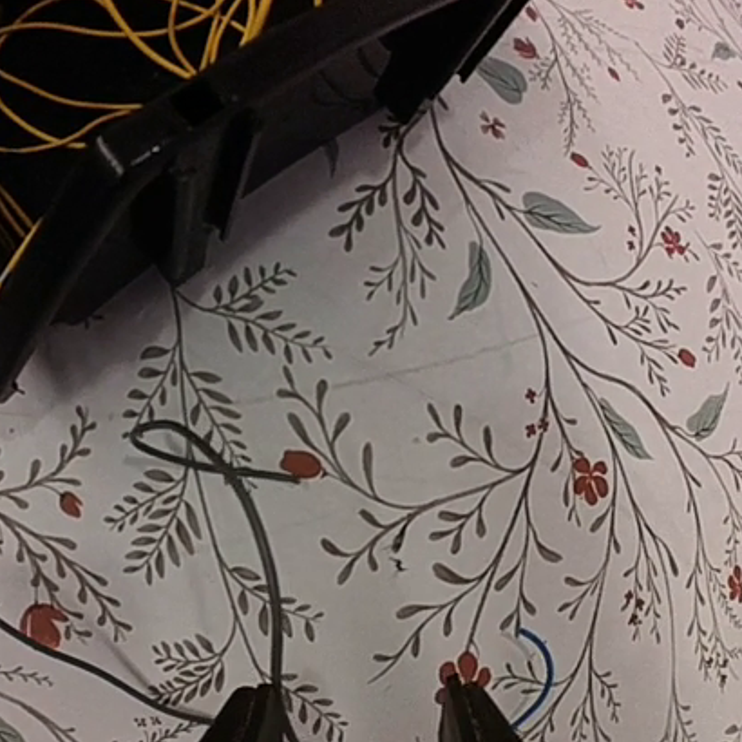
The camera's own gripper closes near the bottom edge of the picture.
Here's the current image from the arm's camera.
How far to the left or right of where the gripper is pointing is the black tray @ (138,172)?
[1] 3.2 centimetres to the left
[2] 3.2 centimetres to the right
1

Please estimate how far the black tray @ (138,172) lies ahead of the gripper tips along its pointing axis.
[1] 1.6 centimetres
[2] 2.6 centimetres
2

